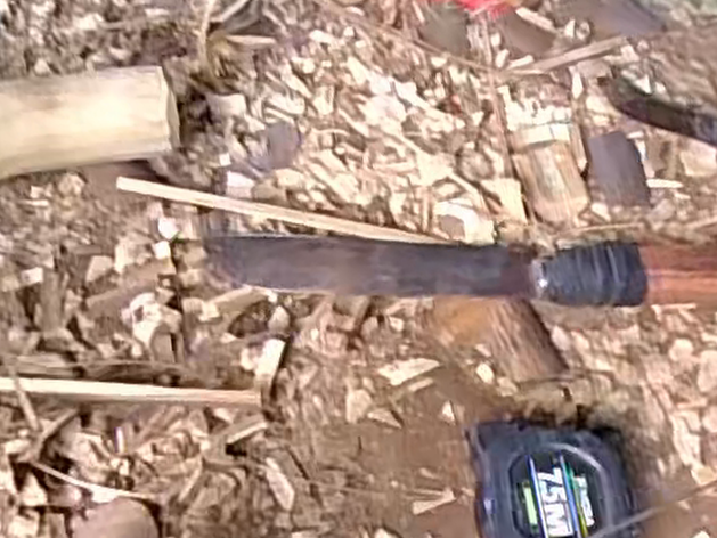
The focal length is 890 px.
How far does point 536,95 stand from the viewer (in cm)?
66.8

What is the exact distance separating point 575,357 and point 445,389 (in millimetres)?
84

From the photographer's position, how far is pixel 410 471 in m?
0.506

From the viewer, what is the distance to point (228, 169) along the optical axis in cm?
60.7

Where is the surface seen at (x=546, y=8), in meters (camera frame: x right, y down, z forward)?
(0.162, -0.224, 0.738)

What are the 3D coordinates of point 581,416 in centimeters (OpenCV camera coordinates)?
(13.1, 8.4, 53.4)

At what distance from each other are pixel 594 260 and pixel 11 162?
14.35 inches

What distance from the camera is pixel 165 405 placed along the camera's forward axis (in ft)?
1.651

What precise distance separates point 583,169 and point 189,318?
0.950 ft

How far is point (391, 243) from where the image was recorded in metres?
0.574

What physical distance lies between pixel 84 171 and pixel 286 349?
0.180 metres

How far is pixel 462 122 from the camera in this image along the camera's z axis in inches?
25.38

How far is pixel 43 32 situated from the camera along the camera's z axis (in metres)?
0.666

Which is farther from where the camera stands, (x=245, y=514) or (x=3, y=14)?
(x=3, y=14)

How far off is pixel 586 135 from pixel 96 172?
1.164 feet

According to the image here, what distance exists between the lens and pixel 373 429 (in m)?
0.520

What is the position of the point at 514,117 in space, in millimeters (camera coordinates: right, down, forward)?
(118, -114, 656)

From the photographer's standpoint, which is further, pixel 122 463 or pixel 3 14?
pixel 3 14

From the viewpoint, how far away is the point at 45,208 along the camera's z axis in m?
0.583

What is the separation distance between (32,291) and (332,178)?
0.203 m
